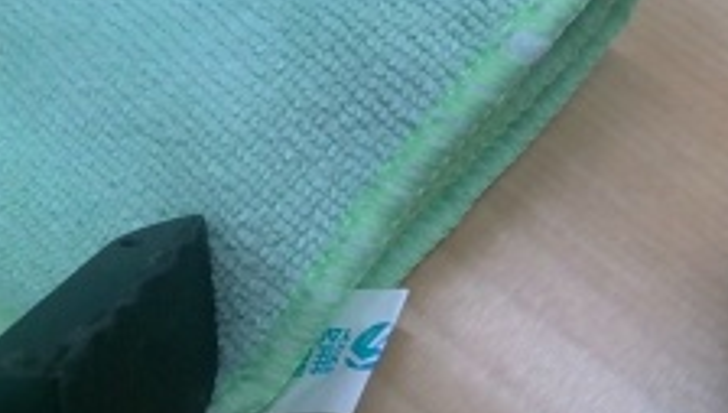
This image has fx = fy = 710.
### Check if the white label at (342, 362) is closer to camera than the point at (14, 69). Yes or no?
Yes.

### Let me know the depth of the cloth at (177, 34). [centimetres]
10.3 cm.

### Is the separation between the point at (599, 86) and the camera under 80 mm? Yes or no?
No.

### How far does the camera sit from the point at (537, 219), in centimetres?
10.9 cm.

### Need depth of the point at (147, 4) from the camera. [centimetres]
10.6 cm.

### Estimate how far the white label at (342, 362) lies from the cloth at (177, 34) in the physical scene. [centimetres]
5.2 cm.

